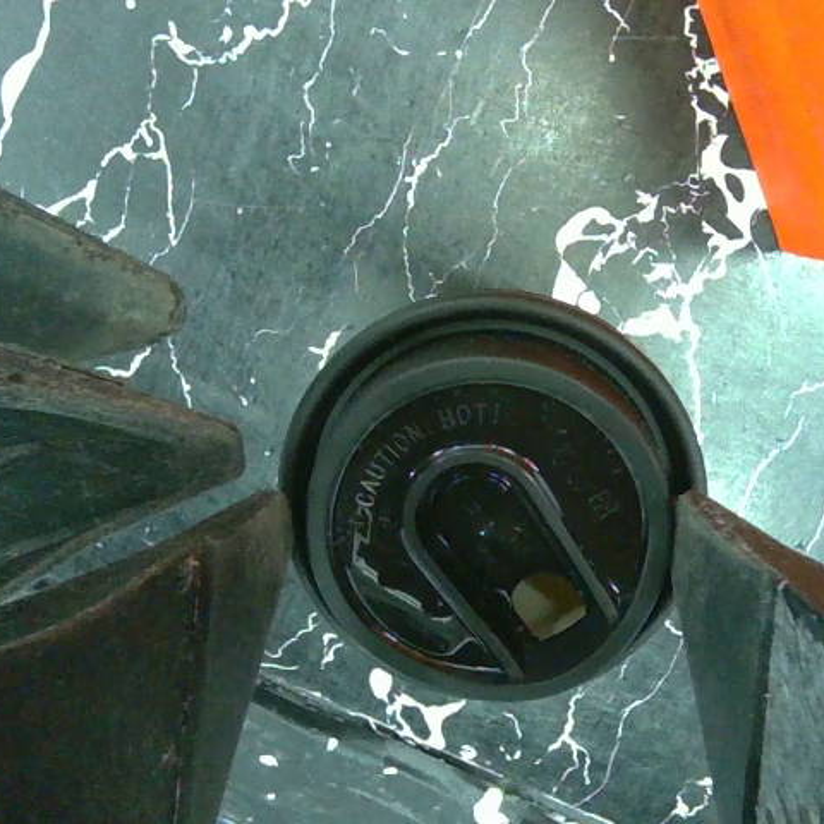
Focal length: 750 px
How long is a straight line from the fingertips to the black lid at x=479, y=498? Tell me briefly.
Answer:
The black lid at x=479, y=498 lies roughly 10 mm from the fingertips.
